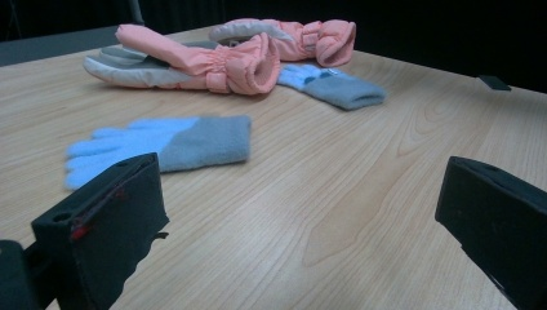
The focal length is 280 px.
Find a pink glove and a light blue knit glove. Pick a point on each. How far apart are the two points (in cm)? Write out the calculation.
Pink glove: at (238, 69), depth ≈ 27.4 cm
Light blue knit glove: at (194, 142), depth ≈ 21.2 cm
Offset across the image ≈ 7.9 cm
Depth offset = 27.4 - 21.2 = 6.2 cm
Straight-line distance = sqrt(offset across the image^2 + depth offset^2) = sqrt(7.9^2 + 6.2^2) = 10.0 cm
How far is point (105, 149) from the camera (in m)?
0.21
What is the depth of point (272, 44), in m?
0.33
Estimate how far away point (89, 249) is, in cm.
6.1
